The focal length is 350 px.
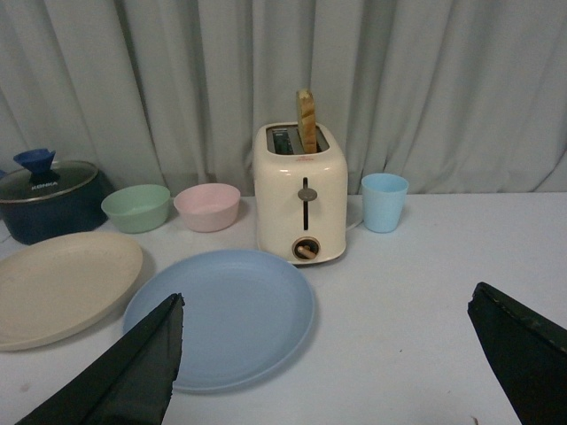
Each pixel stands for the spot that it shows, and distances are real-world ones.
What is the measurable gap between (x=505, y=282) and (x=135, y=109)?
2.119ft

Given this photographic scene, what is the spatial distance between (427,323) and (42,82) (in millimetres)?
700

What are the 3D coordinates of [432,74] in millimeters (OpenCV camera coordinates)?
(239, -229, 564)

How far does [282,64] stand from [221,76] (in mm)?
99

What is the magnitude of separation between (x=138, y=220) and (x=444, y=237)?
20.34 inches

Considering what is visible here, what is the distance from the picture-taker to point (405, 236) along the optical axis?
0.589 metres

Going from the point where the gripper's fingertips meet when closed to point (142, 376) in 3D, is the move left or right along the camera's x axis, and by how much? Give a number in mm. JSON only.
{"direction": "left", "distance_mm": 39}

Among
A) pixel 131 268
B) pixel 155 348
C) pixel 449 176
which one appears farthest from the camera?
pixel 449 176

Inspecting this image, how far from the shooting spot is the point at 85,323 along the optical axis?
0.407 meters

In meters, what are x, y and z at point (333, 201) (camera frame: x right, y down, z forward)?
(0.066, -0.021, 0.472)

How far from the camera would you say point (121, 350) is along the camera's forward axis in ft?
0.248

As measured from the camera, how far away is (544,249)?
55.1 cm

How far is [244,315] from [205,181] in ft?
1.101

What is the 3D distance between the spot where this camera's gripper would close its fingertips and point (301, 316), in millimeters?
335

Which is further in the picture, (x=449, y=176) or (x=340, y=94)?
(x=449, y=176)

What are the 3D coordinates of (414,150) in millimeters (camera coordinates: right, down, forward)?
(242, -122, 653)

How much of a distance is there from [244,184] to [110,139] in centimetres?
26.0

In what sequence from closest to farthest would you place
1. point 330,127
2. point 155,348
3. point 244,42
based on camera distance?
point 155,348
point 244,42
point 330,127

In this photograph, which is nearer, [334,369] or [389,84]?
[334,369]

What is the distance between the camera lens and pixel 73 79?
577 millimetres

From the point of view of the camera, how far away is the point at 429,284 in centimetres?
48.8

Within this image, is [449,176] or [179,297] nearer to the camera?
[179,297]

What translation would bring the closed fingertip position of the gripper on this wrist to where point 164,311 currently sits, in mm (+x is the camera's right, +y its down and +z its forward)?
(-38, 1, -11)

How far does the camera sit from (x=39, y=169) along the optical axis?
59.0 centimetres

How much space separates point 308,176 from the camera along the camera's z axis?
1.478 ft

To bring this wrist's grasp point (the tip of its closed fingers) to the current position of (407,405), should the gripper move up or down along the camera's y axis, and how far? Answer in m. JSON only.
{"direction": "down", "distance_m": 0.162}

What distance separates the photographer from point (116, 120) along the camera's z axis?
2.043ft
